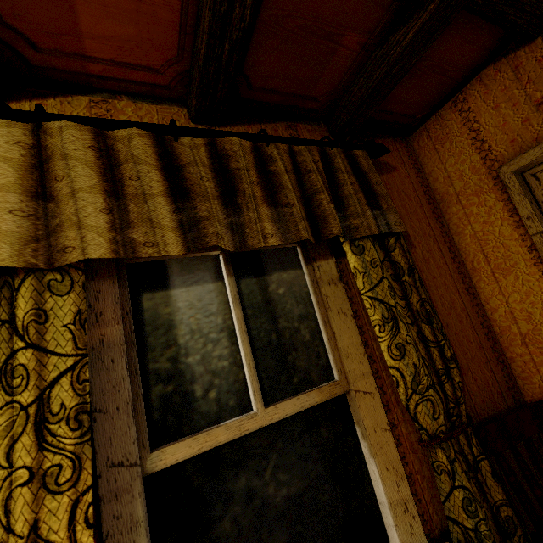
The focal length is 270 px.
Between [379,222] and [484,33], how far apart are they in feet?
3.80

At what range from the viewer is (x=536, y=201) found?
4.74 feet

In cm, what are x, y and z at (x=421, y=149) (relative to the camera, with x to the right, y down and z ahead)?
(109, -88, 197)

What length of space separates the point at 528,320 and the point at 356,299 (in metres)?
1.06

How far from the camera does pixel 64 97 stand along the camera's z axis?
3.66 ft

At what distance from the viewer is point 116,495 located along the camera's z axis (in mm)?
780

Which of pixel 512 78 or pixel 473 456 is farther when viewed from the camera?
pixel 512 78

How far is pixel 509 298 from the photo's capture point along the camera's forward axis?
1613 millimetres

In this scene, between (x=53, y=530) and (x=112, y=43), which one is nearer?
(x=53, y=530)

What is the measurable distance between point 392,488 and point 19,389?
134 centimetres

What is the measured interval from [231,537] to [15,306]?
99 centimetres

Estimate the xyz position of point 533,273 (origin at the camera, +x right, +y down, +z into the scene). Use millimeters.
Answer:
(1448, 12, 1502)

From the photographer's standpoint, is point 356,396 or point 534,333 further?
point 534,333

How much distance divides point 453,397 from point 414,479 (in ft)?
1.29

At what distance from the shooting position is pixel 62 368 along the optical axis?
0.72 m

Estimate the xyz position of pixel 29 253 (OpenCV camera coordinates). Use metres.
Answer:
(-0.64, -0.05, 0.72)

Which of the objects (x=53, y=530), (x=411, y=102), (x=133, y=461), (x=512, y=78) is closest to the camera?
(x=53, y=530)

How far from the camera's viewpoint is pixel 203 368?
1.05 meters

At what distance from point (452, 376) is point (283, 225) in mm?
1019

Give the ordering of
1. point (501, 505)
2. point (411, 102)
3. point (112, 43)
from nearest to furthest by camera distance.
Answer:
point (112, 43), point (501, 505), point (411, 102)

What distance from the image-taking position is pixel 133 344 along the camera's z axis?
95 cm

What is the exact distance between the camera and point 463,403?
3.97 feet

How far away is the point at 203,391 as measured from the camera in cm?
102
